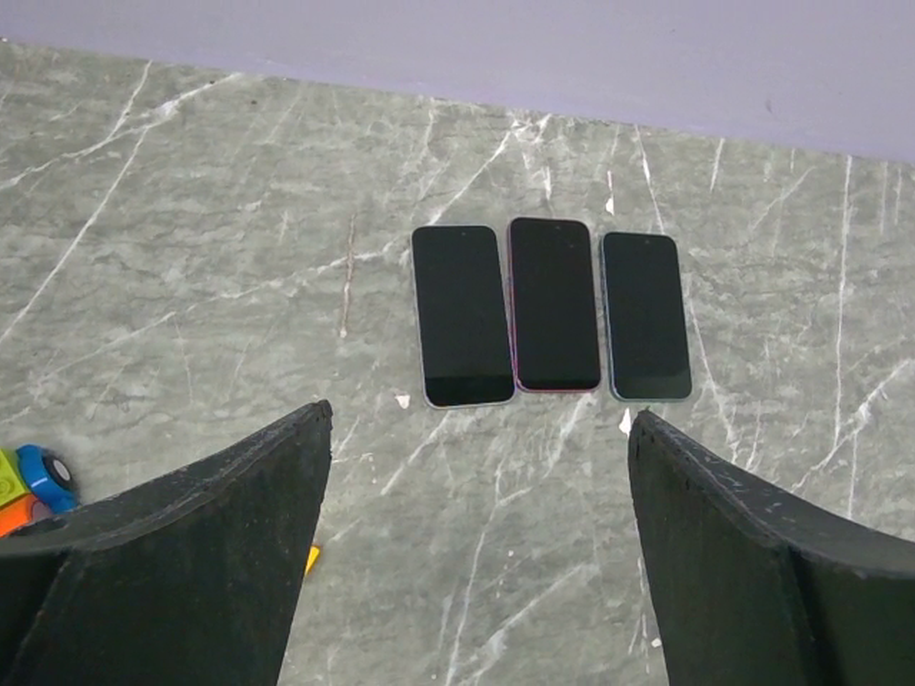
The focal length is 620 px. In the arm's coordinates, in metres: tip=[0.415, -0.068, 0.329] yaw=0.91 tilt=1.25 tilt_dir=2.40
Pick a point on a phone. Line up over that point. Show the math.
Phone: at (458, 267)
Going straight down, the gripper lands at: (386, 517)
Gap right in the image ≈ 0.040 m
Gap up in the image ≈ 0.192 m
Image right, in the arm's axes = (cos(yaw), sin(yaw)) = (cos(0.91), sin(0.91)) = (0.614, 0.790)
Image up, in the arm's axes = (-sin(yaw), cos(yaw)) = (-0.790, 0.614)
Move = gap right × image right + gap up × image up = 0.040 × (0.614, 0.790) + 0.192 × (-0.790, 0.614) = (-0.127, 0.149) m
Goal = tip + move = (0.415, -0.068) + (-0.127, 0.149) = (0.288, 0.081) m
Length of the move = √((-0.127)² + 0.149²) = 0.196 m
Lined up to begin with (within 0.02 m)? 0.196 ≥ 0.02, so no
